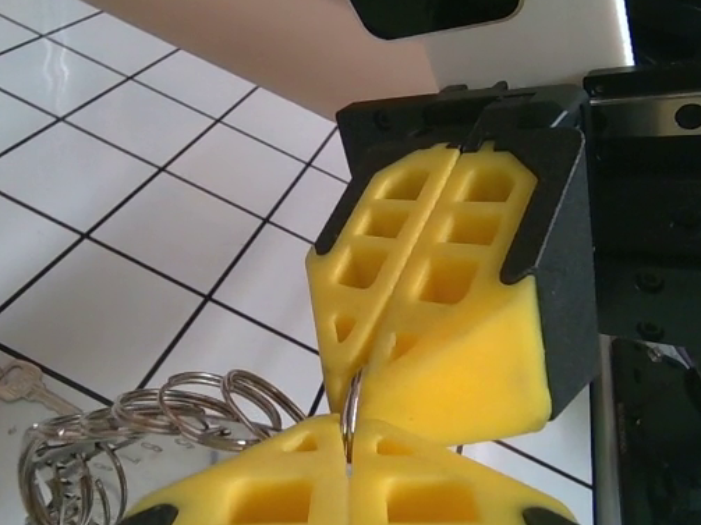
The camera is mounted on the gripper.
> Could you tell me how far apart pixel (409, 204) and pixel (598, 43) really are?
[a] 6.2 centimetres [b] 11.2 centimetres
a
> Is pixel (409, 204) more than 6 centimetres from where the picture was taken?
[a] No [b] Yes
b
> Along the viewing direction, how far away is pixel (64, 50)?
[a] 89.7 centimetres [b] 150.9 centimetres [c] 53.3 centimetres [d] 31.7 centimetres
c
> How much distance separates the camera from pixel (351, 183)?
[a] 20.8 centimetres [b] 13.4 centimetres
b
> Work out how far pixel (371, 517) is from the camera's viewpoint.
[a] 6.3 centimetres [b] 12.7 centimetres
a
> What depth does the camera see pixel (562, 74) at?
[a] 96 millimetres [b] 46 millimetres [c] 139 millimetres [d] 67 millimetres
c
